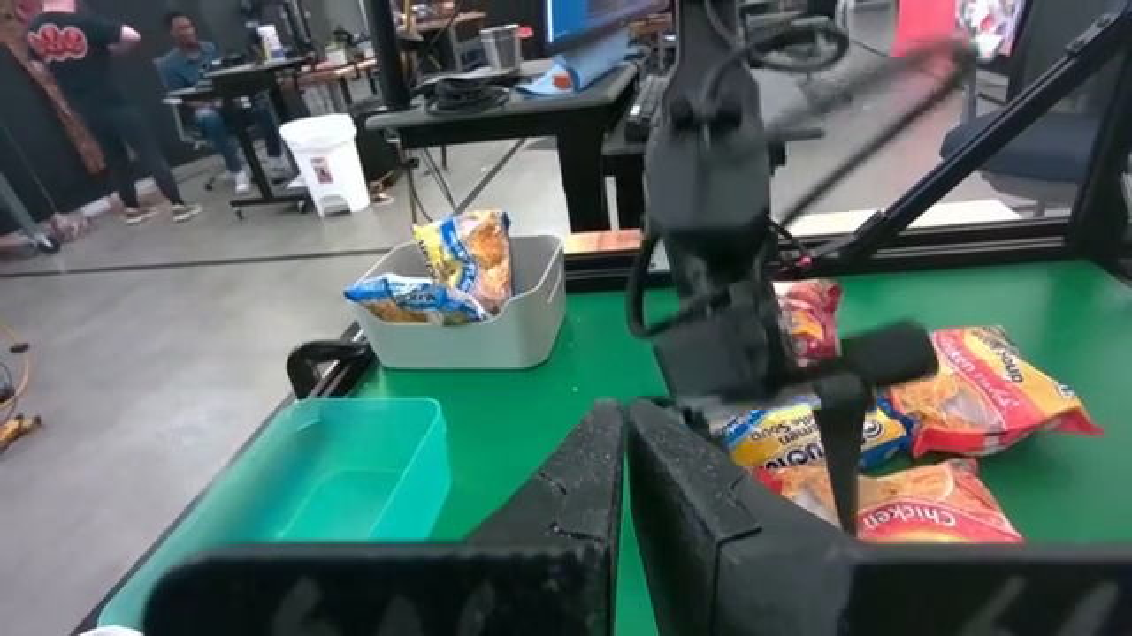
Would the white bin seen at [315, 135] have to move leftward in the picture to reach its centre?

No

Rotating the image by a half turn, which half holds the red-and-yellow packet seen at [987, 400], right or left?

Left

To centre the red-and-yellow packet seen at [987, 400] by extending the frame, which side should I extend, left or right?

Right

